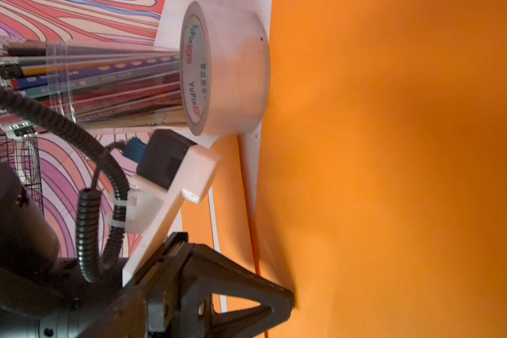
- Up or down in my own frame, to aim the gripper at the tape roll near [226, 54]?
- Up.
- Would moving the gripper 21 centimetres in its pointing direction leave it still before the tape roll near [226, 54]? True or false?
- False.
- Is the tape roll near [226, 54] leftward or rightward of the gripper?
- Left.
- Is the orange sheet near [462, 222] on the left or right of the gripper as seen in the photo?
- Right.
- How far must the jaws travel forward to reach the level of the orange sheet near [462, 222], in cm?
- 1.3 centimetres.
